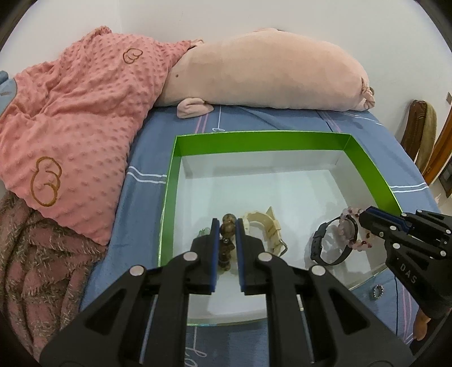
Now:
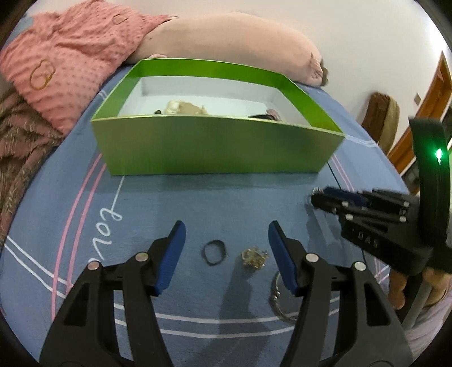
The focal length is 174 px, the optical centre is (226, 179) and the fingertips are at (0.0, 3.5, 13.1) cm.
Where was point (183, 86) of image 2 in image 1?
[231, 162]
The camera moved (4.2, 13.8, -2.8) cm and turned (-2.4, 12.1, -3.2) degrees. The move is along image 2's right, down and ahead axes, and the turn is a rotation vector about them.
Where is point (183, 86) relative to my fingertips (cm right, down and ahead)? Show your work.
In image 1: (231, 162)
Lens distortion: too large to triangulate
Depth ≈ 28.1 cm
Right of the camera ≈ -7.9 cm
Down from the camera ≈ -17.2 cm
From the fingertips = (right, down, depth) − fingertips = (-7.9, -17.2, 28.1) − (0.0, 3.5, 13.1) = (-7.9, -20.7, 15.0) cm
Is that point where the fingertips would close? no
